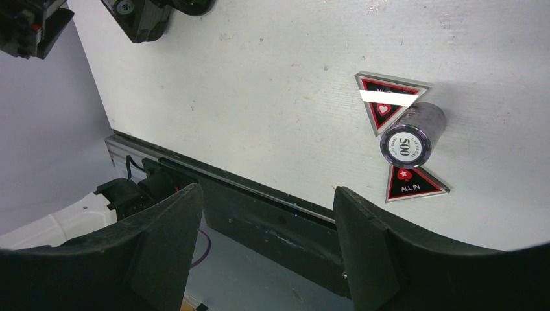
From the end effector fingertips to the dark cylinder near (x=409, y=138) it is 14 cm.
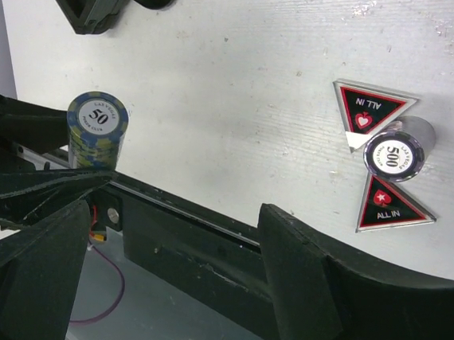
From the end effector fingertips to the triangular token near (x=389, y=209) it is 27 cm.
